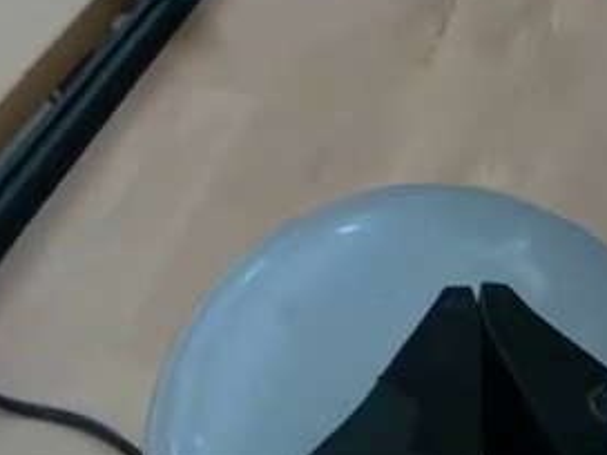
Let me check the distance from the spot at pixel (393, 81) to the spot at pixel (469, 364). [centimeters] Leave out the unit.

30.9

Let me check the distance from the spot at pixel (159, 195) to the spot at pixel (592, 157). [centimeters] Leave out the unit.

20.6

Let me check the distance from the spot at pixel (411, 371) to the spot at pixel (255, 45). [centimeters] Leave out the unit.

34.8

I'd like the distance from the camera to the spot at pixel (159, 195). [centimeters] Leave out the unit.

36.0

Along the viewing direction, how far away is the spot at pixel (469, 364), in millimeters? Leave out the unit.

77

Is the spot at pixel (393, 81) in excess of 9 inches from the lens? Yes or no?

Yes

